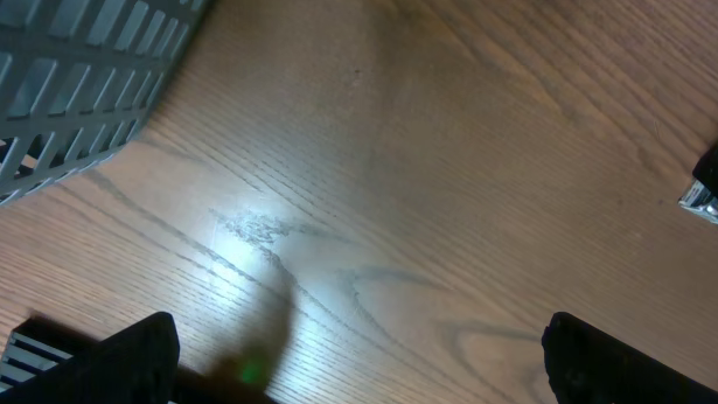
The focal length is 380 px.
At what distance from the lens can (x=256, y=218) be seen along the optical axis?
33.1 centimetres

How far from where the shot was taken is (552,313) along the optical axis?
362 mm

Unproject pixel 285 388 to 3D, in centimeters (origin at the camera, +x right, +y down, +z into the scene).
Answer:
(-7.2, 18.3, 37.1)

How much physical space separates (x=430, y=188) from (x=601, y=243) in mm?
170

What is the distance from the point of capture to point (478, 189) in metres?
0.33

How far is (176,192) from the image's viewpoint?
32.3cm

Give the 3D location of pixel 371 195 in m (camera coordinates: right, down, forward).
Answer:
(0.011, -0.006, 0.330)

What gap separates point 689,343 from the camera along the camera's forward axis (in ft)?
1.23

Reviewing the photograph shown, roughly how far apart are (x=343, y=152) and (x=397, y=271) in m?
0.12

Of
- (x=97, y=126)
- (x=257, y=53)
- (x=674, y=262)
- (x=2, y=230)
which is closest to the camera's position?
(x=97, y=126)

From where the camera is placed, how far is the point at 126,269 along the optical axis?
338 millimetres

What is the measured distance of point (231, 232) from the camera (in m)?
0.33

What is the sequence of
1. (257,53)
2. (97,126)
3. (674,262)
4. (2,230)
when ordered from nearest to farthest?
(97,126), (257,53), (2,230), (674,262)

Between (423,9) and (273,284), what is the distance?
26.5cm

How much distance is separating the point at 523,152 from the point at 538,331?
0.18m

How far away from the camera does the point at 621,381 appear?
0.214 ft

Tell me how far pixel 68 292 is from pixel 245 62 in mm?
264

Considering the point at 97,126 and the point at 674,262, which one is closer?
the point at 97,126

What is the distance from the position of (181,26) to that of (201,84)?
2.71 inches

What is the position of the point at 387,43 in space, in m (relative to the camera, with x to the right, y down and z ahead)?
(0.022, -0.126, 0.302)

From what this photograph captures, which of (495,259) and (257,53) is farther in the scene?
(495,259)

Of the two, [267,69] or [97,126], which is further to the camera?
[267,69]

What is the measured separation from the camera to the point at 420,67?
30.7cm
